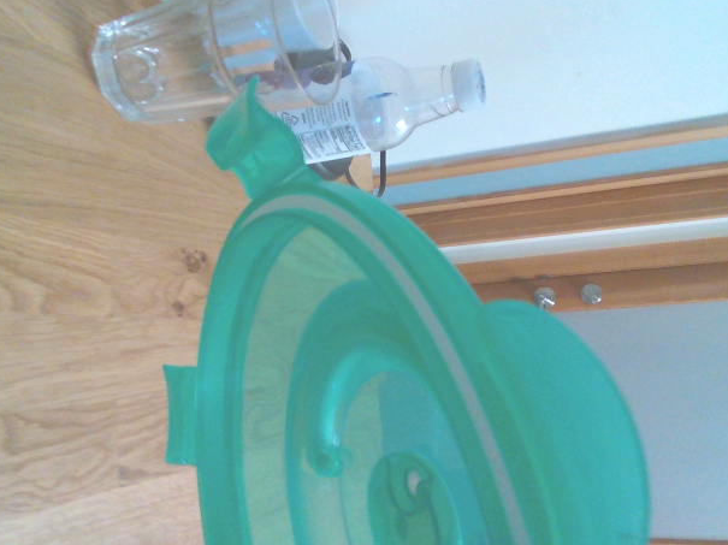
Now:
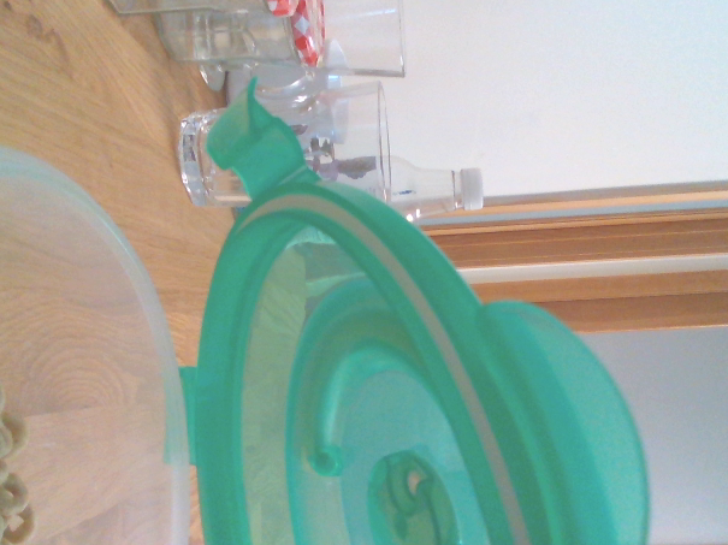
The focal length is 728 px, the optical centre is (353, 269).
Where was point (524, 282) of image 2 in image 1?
[706, 237]
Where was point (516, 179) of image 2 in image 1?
[624, 99]
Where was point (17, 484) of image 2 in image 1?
out of view
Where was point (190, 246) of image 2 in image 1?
[120, 163]
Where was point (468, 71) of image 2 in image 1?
out of view
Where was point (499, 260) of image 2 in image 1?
[672, 212]
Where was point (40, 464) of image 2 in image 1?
out of view
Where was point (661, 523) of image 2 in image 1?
out of view
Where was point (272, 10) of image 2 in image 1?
out of view
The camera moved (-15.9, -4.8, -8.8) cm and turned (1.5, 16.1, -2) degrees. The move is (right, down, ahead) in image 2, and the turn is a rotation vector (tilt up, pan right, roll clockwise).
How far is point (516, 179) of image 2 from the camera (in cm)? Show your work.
In image 1: (624, 99)
Lens distortion: small
Corrected for the turn = (624, 99) rotated by (-1.5, -16.1, 2) degrees = (412, 134)
Disparity in x = 412 - 516 = -104 px
Pixels from centre = 412 - 353 = 59 px
Depth = (focal length · move right - pixels from centre · move ahead) / disparity = (728 · (-15.9) - 59 · (-8.8)) / (-104) = (-11575.2 - (-519.2)) / (-104) = -11056 / (-104) = 106.3 cm
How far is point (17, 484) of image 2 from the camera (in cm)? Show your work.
In image 1: out of view, so can't triangulate
Estimated depth ≈ 27.7 cm
